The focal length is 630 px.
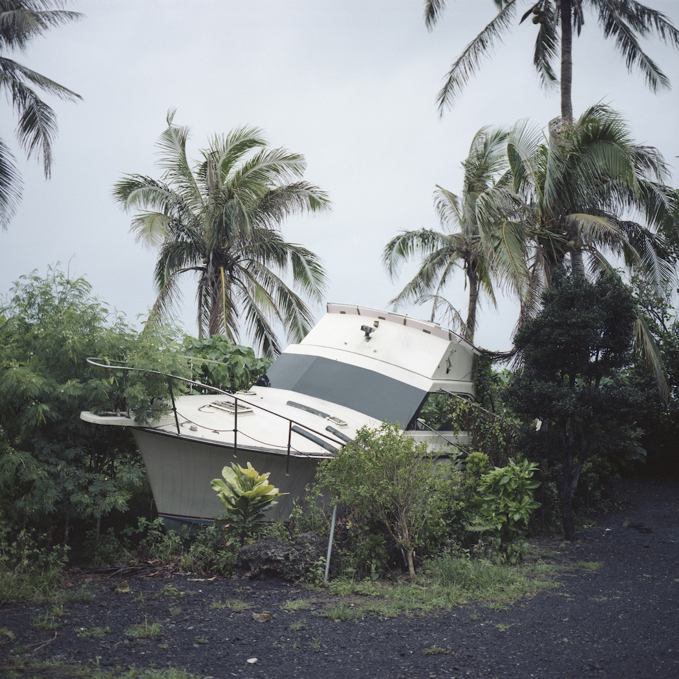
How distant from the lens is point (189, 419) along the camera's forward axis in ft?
27.7

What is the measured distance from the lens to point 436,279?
19.0 m

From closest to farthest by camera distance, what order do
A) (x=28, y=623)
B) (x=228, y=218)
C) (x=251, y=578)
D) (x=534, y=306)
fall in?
(x=28, y=623)
(x=251, y=578)
(x=534, y=306)
(x=228, y=218)

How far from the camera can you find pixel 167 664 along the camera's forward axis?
5.04m

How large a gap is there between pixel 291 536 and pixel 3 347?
4352mm

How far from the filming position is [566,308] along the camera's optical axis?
10.5 metres

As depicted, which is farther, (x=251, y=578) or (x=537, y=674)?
(x=251, y=578)

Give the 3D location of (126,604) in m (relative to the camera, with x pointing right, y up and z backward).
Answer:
(-2.19, -2.72, -6.46)

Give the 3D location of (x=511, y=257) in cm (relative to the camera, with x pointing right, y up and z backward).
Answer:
(319, 153, -1166)

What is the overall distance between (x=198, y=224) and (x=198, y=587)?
13.4m

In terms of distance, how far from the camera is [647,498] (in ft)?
48.0

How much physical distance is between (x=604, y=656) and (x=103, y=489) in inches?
232

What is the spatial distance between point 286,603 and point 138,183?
1477 cm

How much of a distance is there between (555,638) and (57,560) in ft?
18.3

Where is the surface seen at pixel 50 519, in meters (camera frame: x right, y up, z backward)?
(-3.66, -2.29, -7.98)

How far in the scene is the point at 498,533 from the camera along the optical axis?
861cm

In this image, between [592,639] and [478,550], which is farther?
[478,550]

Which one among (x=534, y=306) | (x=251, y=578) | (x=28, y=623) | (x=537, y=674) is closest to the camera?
(x=537, y=674)

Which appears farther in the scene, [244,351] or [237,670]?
[244,351]

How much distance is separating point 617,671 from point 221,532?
4.80 meters

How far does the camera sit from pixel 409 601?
6738 millimetres

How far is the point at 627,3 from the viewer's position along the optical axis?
672 inches

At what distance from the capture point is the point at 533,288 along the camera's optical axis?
12.8 meters
